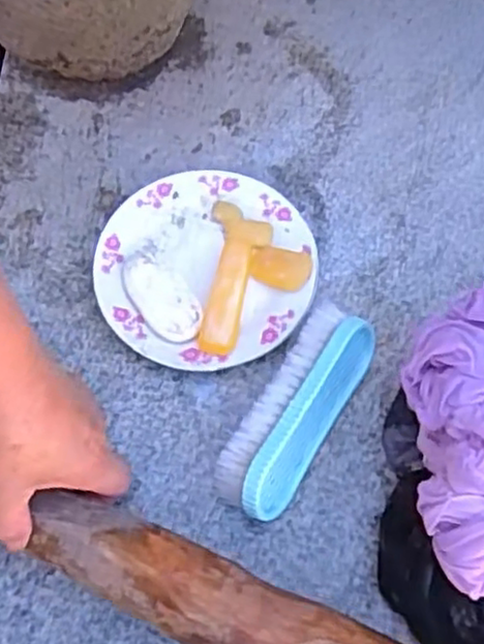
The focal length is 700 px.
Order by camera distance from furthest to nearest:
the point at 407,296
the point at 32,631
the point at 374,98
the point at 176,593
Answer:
the point at 374,98 > the point at 407,296 > the point at 32,631 > the point at 176,593

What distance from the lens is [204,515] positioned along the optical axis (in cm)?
50.4

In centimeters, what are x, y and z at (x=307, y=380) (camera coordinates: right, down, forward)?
(4.5, 3.7, 49.2)

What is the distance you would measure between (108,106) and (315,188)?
215 millimetres

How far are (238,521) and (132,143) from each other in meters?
0.335

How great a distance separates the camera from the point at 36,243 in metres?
0.584

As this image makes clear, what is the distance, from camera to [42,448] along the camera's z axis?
413 millimetres

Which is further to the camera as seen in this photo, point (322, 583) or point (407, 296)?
point (407, 296)

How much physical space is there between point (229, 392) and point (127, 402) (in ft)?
0.247

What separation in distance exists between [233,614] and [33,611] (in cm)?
13.9

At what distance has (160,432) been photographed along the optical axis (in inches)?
20.61

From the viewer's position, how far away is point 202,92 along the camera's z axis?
64.8cm

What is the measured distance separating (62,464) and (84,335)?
0.144 metres

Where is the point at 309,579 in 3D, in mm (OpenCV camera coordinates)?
(44, 162, 488)

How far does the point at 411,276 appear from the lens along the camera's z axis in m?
0.575

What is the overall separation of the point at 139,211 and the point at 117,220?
0.79 inches

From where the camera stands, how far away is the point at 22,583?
0.485 meters

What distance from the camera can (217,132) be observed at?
629 millimetres

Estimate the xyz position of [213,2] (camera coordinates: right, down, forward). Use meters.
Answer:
(-0.031, -0.342, 0.698)

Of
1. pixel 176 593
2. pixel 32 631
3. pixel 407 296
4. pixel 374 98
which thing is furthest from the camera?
pixel 374 98

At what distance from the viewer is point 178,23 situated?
614mm

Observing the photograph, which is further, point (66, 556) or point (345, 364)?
point (345, 364)

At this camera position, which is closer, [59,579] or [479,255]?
[59,579]
